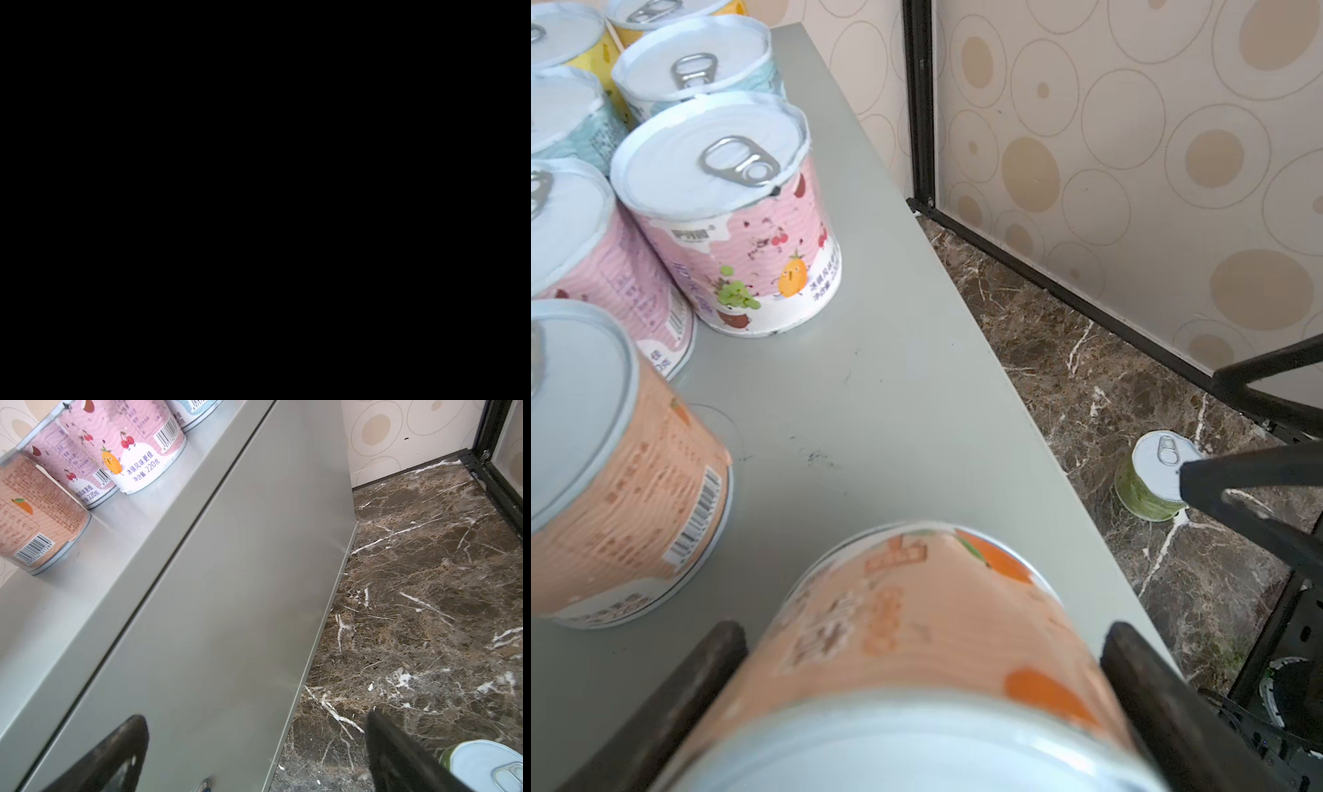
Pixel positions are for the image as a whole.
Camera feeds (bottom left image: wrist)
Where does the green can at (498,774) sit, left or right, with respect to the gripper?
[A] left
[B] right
B

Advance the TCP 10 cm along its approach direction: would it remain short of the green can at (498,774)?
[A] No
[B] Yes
A

